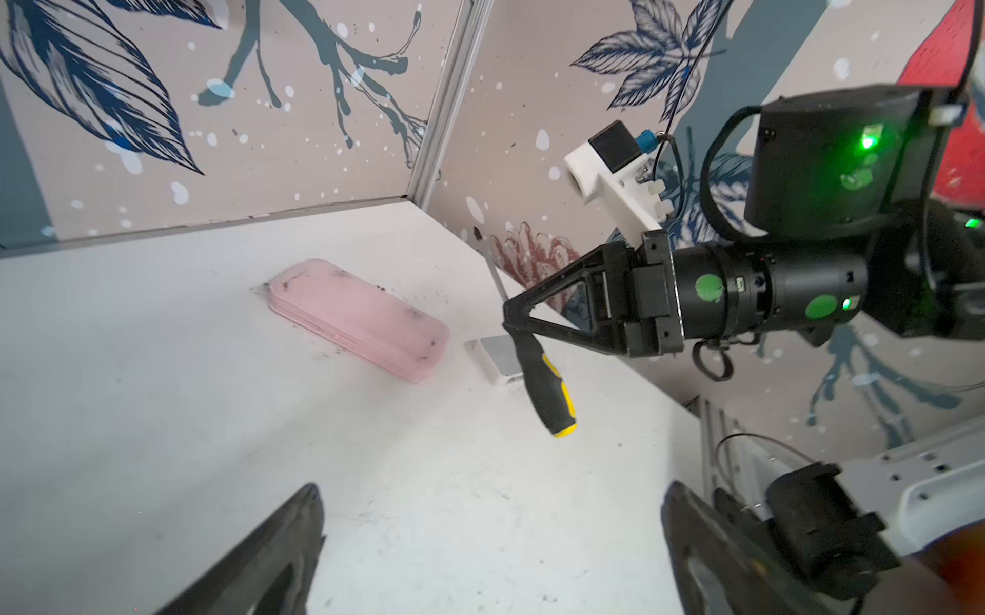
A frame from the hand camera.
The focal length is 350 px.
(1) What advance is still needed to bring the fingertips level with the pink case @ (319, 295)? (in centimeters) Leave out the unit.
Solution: 29.9
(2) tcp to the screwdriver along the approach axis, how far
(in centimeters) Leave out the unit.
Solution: 11.5
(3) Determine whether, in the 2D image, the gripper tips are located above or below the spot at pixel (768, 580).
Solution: above
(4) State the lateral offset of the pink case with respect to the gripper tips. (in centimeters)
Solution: left: 19.2
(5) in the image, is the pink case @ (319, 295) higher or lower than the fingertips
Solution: higher
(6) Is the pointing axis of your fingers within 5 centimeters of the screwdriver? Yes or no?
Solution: no
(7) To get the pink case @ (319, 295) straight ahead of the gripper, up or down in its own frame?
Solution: down
